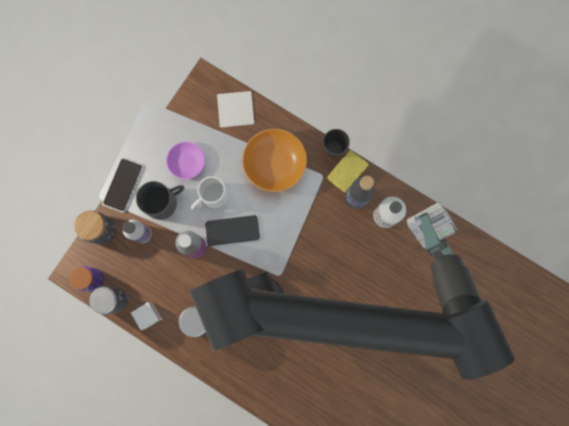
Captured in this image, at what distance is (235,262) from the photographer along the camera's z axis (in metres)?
1.61

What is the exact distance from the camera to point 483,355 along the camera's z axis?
1017mm

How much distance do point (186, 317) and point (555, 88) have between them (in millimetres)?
1957

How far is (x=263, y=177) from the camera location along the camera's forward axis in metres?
1.63

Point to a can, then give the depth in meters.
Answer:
[191, 322], 1.480 meters

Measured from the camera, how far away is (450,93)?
258.8 centimetres

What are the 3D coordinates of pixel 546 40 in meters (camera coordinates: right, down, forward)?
(1.138, -0.752, 2.622)

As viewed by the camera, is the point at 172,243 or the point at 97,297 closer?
the point at 97,297

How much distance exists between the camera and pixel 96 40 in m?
2.62

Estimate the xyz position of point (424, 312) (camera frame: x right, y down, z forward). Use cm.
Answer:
(24.4, 17.4, 105.0)

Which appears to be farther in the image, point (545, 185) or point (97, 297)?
point (545, 185)

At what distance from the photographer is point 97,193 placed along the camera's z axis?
252.8cm

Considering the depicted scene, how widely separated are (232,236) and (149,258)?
229mm

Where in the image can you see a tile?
(235, 109)

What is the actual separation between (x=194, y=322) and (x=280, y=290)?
0.779 ft

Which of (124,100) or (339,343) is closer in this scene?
(339,343)

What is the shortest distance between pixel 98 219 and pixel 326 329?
2.502 feet

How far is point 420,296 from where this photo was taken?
5.242ft

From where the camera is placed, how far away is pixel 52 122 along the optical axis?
8.437 ft
